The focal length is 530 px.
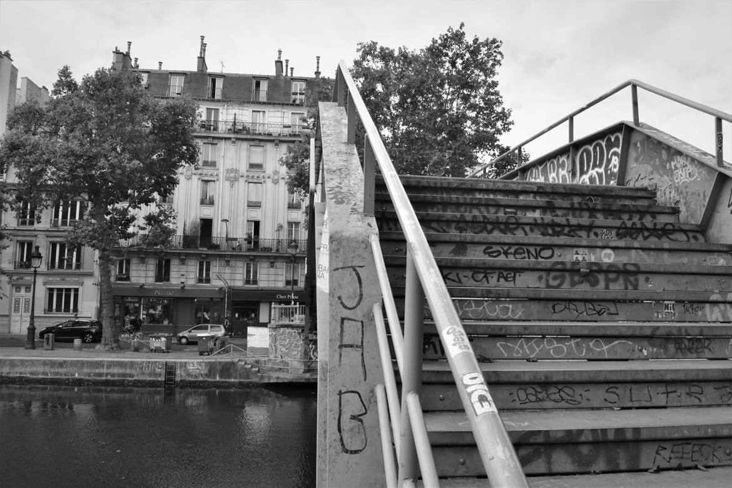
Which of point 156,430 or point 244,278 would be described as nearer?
point 156,430

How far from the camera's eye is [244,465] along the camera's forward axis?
1245cm

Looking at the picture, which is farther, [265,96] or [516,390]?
[265,96]

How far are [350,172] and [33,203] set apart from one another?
85.4 ft

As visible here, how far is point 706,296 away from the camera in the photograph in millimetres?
3447

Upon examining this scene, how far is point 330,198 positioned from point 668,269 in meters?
2.37

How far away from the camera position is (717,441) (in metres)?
2.42

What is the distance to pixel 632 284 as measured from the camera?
140 inches

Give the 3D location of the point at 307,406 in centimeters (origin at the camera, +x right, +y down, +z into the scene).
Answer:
(-202, 562, 1814)

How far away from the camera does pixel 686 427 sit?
7.86 feet

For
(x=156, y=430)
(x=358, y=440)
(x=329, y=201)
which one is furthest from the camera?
(x=156, y=430)

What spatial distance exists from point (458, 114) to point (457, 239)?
19.9 metres

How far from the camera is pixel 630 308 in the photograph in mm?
3318

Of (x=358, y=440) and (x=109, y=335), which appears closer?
(x=358, y=440)

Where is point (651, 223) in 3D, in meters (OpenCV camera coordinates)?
(2.36, -0.17, 4.36)

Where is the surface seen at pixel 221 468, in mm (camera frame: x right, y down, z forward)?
(-3353, 5192, 12188)

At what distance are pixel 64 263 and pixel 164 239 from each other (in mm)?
15179

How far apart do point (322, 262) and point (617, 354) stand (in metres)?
1.95

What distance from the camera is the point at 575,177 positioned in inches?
284

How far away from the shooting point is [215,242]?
38.2 meters

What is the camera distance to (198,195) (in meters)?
39.0

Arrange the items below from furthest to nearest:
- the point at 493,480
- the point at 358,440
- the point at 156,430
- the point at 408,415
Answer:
the point at 156,430
the point at 358,440
the point at 408,415
the point at 493,480

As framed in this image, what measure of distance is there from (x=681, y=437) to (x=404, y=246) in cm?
184
